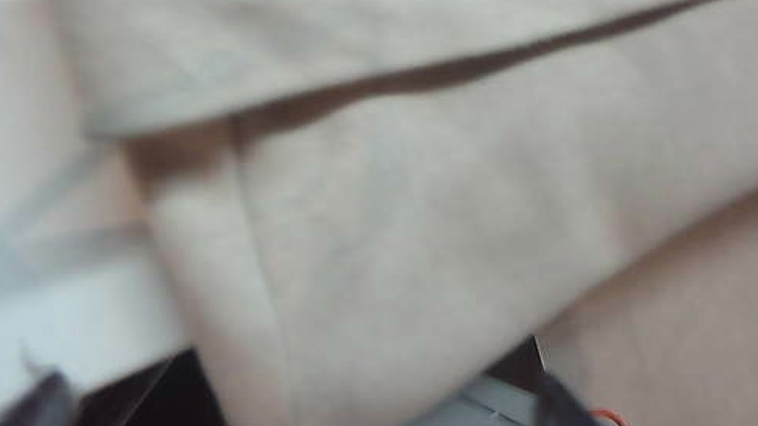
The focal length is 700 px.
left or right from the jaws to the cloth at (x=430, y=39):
Right.
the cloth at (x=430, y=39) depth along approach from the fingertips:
58 millimetres.
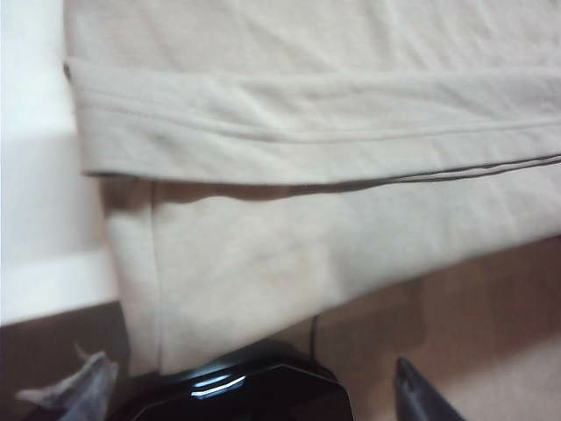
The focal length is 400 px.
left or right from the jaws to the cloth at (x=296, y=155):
Right.
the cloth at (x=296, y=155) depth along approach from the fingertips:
104 millimetres.
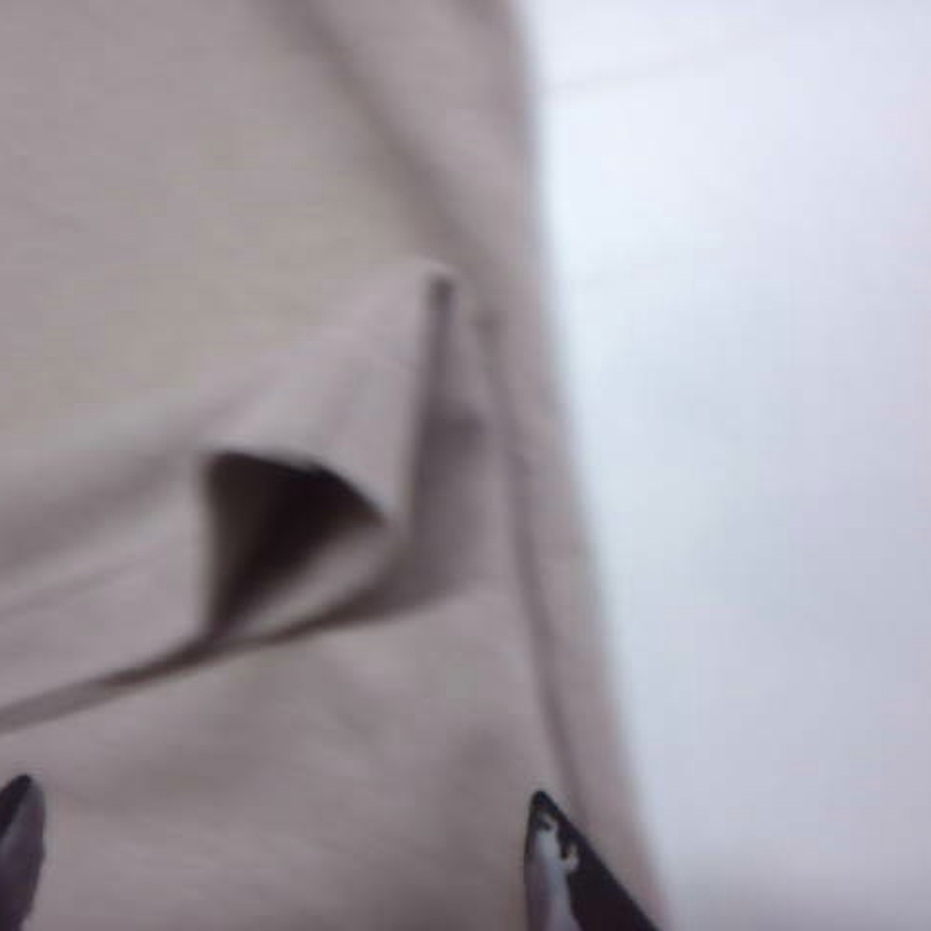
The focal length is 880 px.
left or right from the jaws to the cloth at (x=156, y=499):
Left.
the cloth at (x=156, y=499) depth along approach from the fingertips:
86 millimetres.
